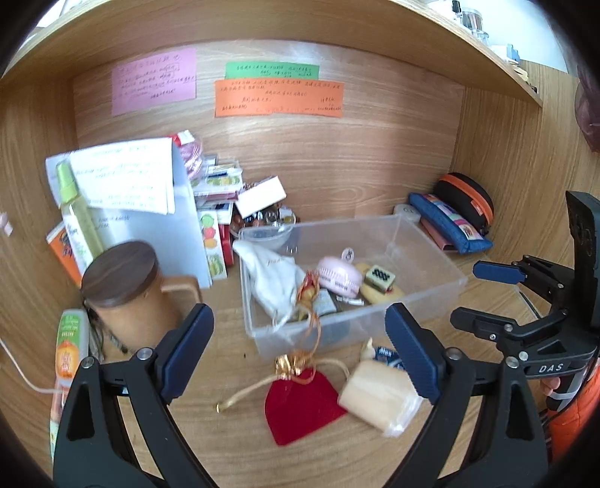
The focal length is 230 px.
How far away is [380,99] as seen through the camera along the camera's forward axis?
346 millimetres

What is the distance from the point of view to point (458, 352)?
0.213ft

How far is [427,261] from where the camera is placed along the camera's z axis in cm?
29.7

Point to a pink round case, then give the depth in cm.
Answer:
(337, 276), 25.8 cm

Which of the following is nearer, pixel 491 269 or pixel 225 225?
pixel 491 269

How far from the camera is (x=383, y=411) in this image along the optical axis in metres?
0.137

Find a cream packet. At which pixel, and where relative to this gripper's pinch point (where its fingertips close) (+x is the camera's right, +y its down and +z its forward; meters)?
(378, 394), offset (0.063, 0.085, 0.016)

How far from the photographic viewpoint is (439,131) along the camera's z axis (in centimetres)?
40.7

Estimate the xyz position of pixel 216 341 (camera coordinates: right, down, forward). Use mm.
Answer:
(-98, 115, 240)

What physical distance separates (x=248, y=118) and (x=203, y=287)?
266mm

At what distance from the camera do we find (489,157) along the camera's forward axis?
13.50 inches

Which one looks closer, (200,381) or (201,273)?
(200,381)

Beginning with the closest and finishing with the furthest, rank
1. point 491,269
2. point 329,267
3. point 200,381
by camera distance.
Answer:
point 491,269, point 200,381, point 329,267

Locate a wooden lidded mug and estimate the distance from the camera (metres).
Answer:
(127, 296), 0.146 metres

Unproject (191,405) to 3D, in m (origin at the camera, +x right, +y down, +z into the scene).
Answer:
(-0.110, 0.164, 0.171)

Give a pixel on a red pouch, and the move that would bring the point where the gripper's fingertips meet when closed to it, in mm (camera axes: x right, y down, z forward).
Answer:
[300, 405], offset (0, 115, 44)

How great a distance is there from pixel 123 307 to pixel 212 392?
0.122m

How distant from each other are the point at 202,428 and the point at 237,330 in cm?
12.8

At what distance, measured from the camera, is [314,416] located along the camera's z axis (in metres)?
0.172

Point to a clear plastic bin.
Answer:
(431, 296)

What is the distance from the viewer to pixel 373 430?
0.160m

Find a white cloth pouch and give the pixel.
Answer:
(270,277)

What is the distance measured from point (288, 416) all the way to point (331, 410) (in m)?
0.044
